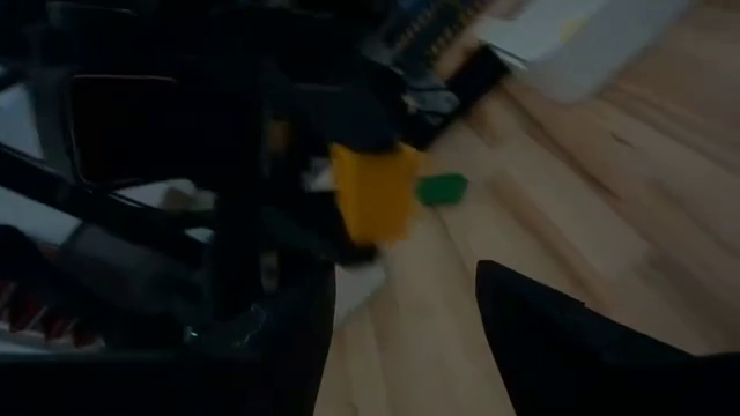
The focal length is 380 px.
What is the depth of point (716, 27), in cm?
32.8
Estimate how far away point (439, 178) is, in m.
0.46
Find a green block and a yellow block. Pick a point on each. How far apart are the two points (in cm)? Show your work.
Green block: pixel (441, 190), depth ≈ 45.4 cm
Yellow block: pixel (374, 177), depth ≈ 10.7 cm
Gap across the image ≈ 8.2 cm
Depth gap = 45.4 - 10.7 = 34.7 cm
Straight-line distance = sqrt(gap across the image^2 + depth gap^2) = sqrt(8.2^2 + 34.7^2) = 35.7 cm
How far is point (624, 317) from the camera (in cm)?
27.0
